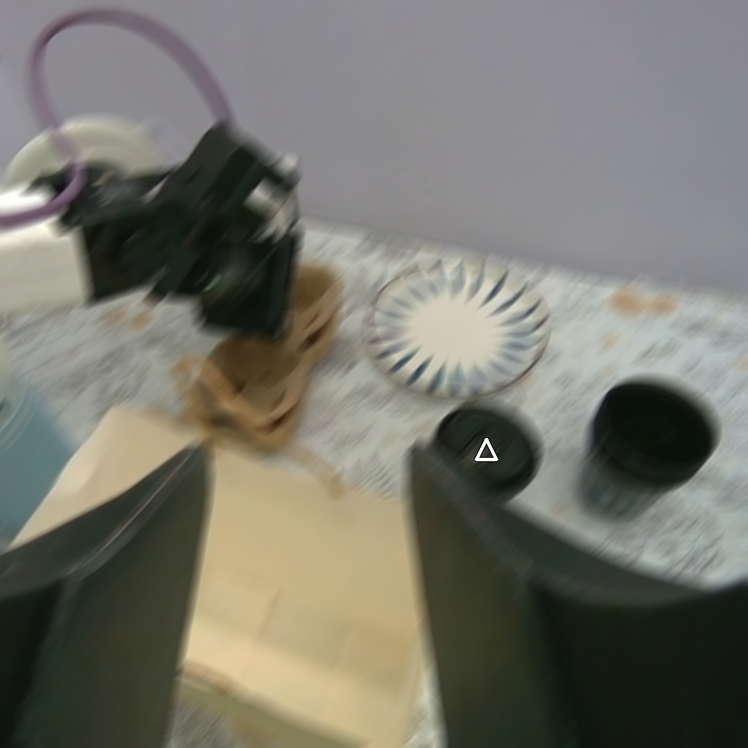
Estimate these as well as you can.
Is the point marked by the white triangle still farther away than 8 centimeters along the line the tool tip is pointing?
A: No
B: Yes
B: Yes
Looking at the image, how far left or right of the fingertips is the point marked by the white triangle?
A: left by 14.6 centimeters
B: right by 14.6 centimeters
B: right by 14.6 centimeters
